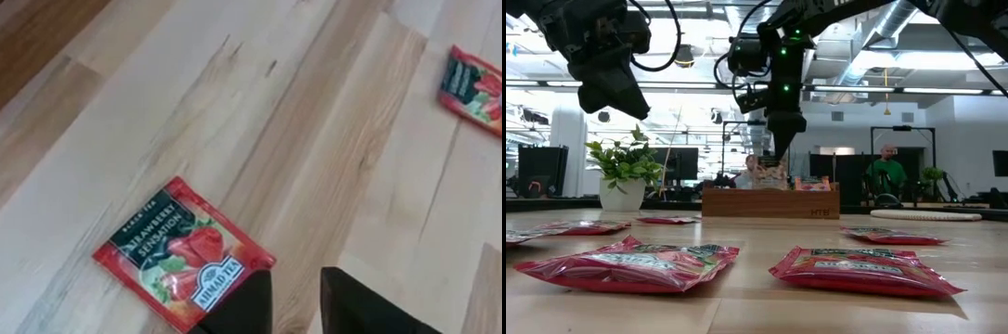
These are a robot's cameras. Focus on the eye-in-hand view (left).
The left/right displacement of the red strawberry sachet at 184,253 relative to the tool tip is 5 centimeters left.
Ignoring sideways offset, the red strawberry sachet at 184,253 is ahead of the fingertips along the approach axis by 12 centimeters.
